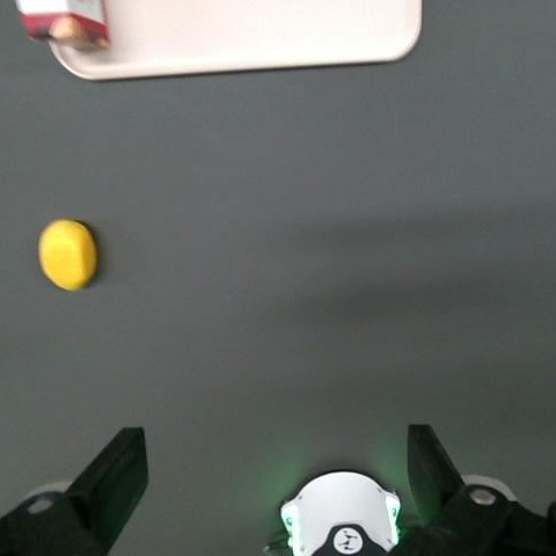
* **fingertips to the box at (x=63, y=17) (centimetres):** 44.1
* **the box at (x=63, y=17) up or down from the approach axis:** up
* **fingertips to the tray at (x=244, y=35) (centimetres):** 45.0
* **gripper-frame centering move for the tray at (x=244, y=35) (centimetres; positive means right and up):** (-5.2, 26.2)
